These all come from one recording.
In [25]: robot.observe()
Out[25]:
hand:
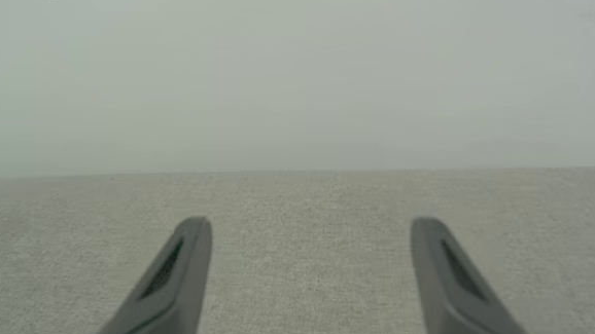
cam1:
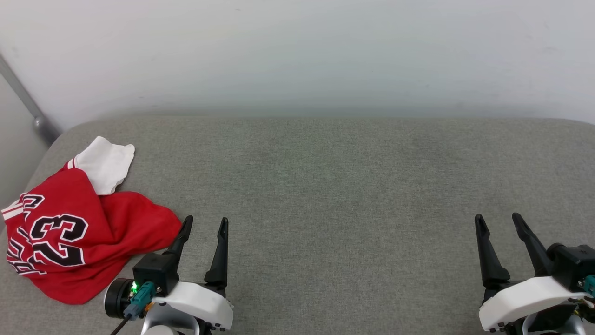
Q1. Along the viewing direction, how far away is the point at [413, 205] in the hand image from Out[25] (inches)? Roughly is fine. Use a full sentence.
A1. The point at [413, 205] in the hand image from Out[25] is at a depth of 16 inches.

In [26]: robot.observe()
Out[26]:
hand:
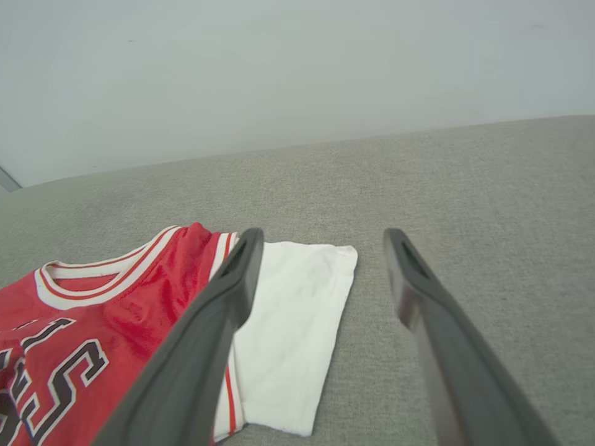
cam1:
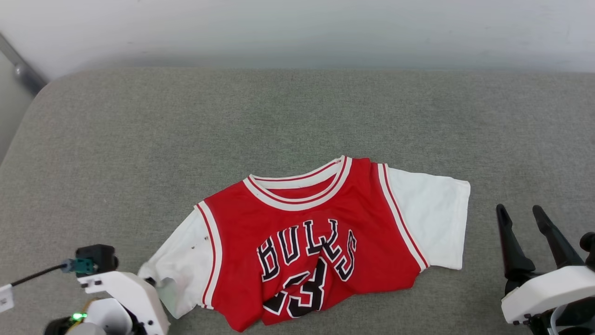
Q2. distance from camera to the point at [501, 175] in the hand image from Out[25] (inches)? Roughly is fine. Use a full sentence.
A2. In camera coordinates, the point at [501, 175] in the hand image from Out[25] has a depth of 17 inches.

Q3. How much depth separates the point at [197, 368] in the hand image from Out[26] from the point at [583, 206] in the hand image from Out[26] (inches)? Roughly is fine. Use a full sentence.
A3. Measured from the camera, the point at [583, 206] in the hand image from Out[26] sits behind the point at [197, 368] in the hand image from Out[26] by 7 inches.

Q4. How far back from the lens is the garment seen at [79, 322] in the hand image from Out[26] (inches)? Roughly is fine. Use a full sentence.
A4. Relative to the camera, the garment seen at [79, 322] in the hand image from Out[26] sits at a depth of 9 inches.

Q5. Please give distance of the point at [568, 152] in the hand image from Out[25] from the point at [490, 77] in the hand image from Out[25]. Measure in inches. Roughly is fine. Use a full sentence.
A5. The actual distance between the point at [568, 152] in the hand image from Out[25] and the point at [490, 77] in the hand image from Out[25] is close to 6 inches.

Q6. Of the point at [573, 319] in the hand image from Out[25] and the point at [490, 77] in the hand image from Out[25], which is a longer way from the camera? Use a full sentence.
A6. Of the point at [573, 319] in the hand image from Out[25] and the point at [490, 77] in the hand image from Out[25], the more distant from the viewpoint is the point at [490, 77] in the hand image from Out[25].

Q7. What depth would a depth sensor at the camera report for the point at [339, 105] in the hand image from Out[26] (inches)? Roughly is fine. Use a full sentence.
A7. The z-distance from the camera to the point at [339, 105] in the hand image from Out[26] is 21 inches.

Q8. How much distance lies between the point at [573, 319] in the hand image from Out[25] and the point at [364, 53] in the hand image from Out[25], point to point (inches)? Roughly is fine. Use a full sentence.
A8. The estimated distance from the point at [364, 53] in the hand image from Out[25] to the point at [573, 319] in the hand image from Out[25] is 15 inches.

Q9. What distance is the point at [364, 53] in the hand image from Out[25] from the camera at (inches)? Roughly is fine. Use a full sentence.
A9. From the lens, the point at [364, 53] in the hand image from Out[25] is about 23 inches away.

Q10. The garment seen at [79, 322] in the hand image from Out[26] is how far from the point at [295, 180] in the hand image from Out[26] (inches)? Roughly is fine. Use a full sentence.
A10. The Euclidean distance from the point at [295, 180] in the hand image from Out[26] to the garment seen at [79, 322] in the hand image from Out[26] measures 9 inches.

